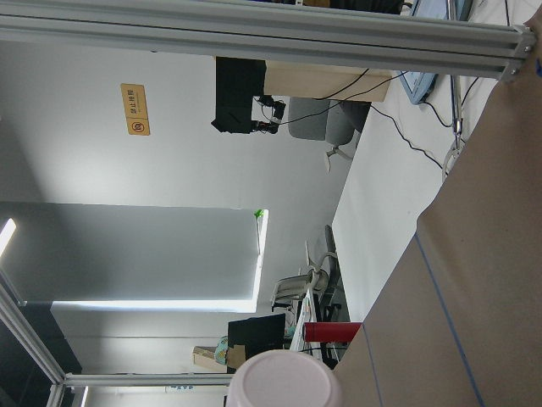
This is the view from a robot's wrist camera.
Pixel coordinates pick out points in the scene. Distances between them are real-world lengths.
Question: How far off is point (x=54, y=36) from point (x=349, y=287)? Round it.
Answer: 135 cm

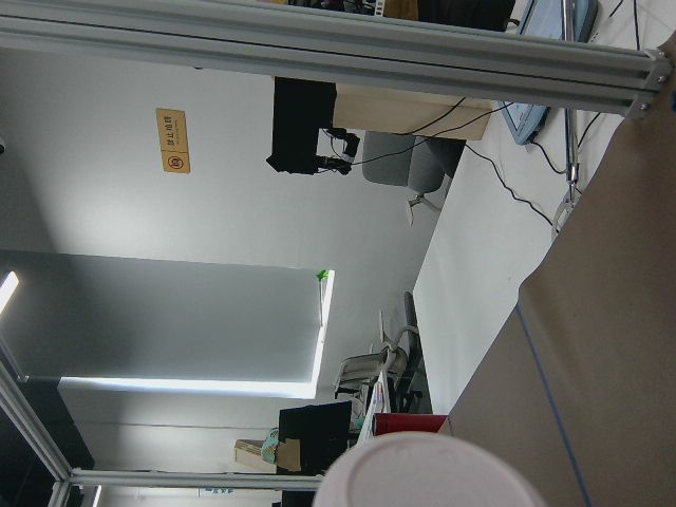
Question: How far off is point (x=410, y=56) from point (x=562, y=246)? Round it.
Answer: 37 cm

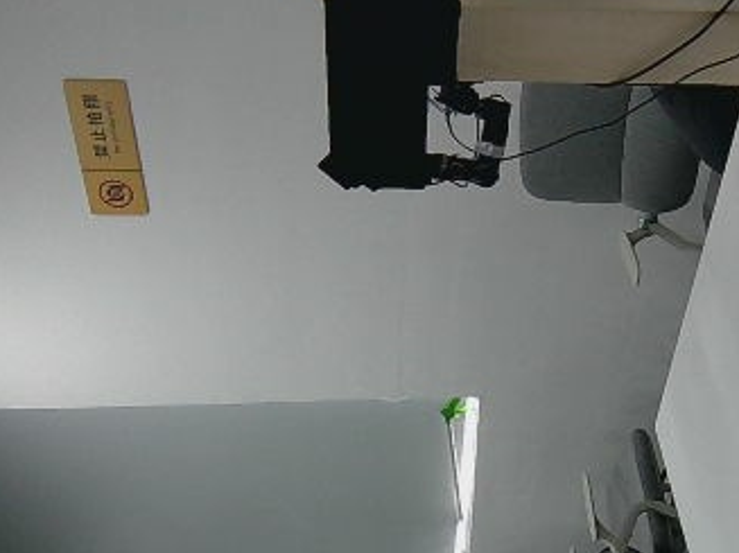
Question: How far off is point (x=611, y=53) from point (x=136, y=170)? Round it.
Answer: 190 cm

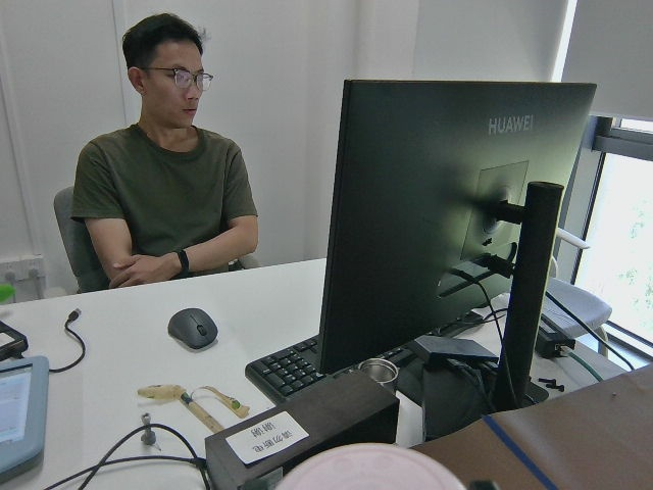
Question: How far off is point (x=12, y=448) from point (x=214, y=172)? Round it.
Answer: 87 cm

